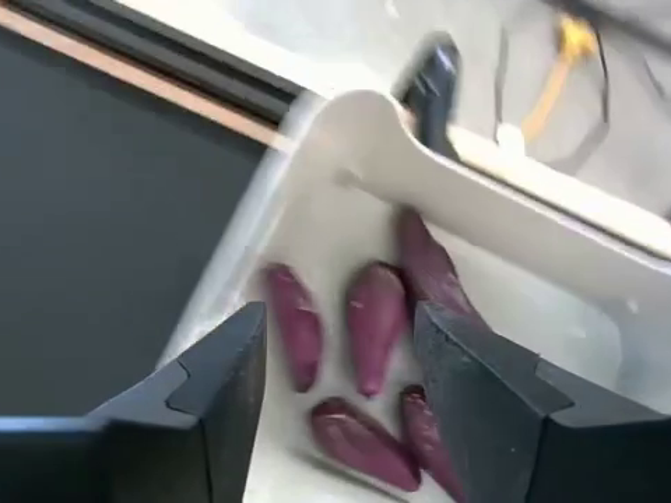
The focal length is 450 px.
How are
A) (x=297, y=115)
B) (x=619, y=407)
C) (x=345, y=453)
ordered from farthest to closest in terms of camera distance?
(x=297, y=115) > (x=345, y=453) > (x=619, y=407)

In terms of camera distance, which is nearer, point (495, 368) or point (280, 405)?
point (495, 368)

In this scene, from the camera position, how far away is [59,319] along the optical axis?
195 mm

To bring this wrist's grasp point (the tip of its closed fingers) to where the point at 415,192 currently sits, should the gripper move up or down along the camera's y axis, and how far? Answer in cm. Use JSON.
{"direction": "up", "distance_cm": 4.5}

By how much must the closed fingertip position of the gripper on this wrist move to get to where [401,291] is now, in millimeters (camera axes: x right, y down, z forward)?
(24, -1, 91)

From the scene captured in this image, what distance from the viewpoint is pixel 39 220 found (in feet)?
0.66

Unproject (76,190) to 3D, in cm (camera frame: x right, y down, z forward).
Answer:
(-12.0, -2.8, 20.5)

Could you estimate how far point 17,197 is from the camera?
199mm

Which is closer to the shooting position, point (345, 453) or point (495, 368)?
point (495, 368)

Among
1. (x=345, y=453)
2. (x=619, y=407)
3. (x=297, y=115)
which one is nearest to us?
(x=619, y=407)

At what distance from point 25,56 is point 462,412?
0.804 ft

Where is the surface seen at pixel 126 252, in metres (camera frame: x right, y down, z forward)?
(-0.096, 0.000, 0.204)

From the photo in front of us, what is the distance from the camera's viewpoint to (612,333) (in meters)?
0.22

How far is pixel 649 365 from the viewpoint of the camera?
0.21 metres

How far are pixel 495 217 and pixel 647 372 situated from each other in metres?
0.10

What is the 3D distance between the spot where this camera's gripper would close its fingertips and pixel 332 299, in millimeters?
97

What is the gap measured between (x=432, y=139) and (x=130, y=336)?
0.16 m

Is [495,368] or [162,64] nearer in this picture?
[495,368]

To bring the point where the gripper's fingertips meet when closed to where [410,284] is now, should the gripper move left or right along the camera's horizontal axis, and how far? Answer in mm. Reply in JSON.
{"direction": "right", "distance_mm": 28}

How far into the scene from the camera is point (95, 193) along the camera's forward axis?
0.675 ft

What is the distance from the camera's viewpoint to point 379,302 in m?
0.20

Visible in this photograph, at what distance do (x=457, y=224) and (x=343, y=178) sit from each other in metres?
0.06

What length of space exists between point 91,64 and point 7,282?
109 mm

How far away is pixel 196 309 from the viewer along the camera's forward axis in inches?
8.11

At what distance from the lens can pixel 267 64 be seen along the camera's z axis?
212 mm

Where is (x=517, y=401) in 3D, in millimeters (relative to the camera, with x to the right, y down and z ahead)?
(26, 22, 66)

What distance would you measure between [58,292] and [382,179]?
0.503 feet
